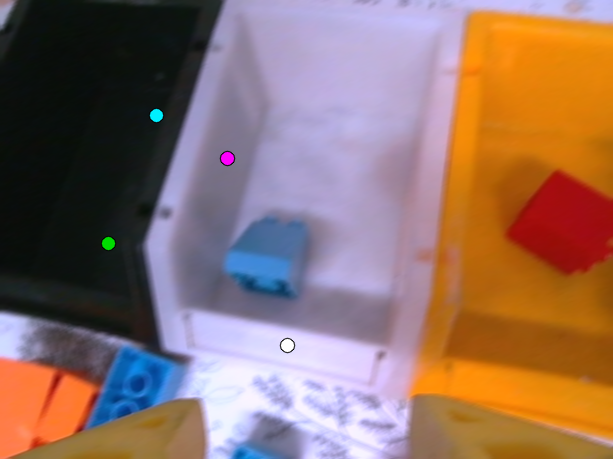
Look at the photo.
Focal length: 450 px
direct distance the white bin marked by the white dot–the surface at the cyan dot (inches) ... 7.5
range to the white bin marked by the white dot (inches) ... 8.1
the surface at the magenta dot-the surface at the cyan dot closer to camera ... surface at the magenta dot
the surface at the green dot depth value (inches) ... 11.0
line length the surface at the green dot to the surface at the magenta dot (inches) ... 3.9
